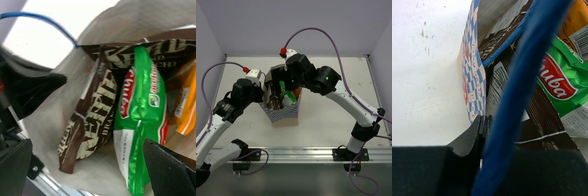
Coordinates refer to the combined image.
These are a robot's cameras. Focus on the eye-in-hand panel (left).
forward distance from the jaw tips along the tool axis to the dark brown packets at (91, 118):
9 cm.
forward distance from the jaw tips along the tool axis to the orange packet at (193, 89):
8 cm.
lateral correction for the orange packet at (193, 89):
Right.
